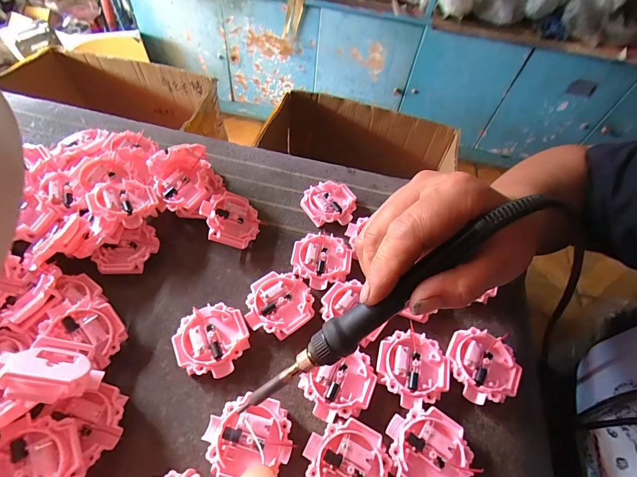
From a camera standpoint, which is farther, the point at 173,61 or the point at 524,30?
the point at 173,61

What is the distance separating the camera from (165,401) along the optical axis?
23.9 cm

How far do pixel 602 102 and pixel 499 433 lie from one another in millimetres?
1352

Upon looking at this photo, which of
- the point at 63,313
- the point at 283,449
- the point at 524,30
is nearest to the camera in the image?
the point at 283,449

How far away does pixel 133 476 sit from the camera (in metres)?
0.215

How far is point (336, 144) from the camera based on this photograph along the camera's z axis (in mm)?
855

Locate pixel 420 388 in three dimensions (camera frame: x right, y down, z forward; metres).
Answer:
(0.073, 0.108, 0.243)

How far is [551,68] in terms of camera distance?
1078mm

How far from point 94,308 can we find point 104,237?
61 mm

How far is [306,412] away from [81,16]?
191.2 centimetres

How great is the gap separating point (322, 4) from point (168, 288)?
3.495 ft

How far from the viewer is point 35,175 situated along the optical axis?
12.52 inches

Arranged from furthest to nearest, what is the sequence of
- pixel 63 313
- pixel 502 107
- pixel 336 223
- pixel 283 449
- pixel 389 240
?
pixel 502 107
pixel 336 223
pixel 63 313
pixel 283 449
pixel 389 240

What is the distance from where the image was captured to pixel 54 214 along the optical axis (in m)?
0.288

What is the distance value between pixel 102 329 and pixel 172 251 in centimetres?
8.5

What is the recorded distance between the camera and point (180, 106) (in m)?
0.850

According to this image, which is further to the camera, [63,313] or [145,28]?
[145,28]

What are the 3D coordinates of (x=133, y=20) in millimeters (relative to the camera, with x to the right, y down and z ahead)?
(-717, -845, 1309)

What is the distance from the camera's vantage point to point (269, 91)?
133.1cm

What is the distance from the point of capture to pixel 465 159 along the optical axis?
140.8 centimetres

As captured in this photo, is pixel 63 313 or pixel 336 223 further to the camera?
pixel 336 223

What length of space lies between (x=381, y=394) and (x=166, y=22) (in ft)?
4.707

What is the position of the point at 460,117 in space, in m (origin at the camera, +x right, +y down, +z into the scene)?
(0.548, -0.469, 1.305)
